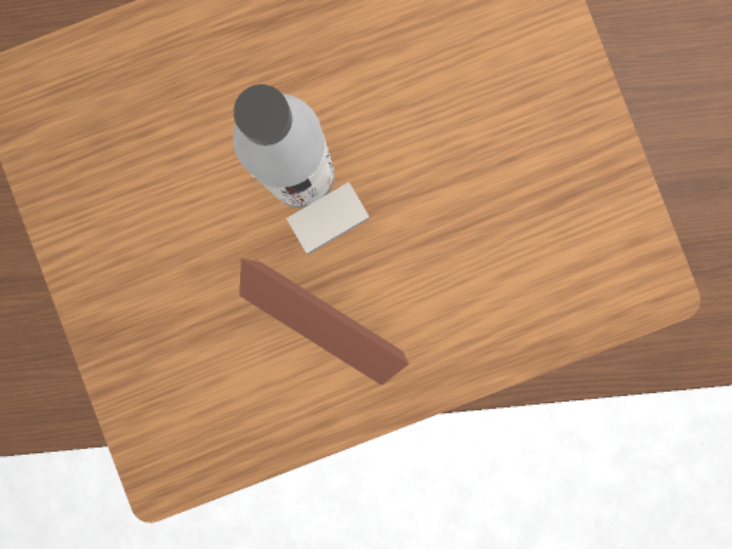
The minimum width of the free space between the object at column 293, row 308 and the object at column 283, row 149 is 5 centimetres.
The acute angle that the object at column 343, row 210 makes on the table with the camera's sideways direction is 30°.
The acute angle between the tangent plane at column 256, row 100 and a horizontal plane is 0°.
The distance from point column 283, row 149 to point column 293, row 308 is 15 centimetres.
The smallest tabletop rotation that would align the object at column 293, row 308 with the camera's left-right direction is 32°.
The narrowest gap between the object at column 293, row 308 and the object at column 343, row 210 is 3 centimetres.
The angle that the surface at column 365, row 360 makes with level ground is 65°.
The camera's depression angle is 89°.
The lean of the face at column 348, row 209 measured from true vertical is 90°.
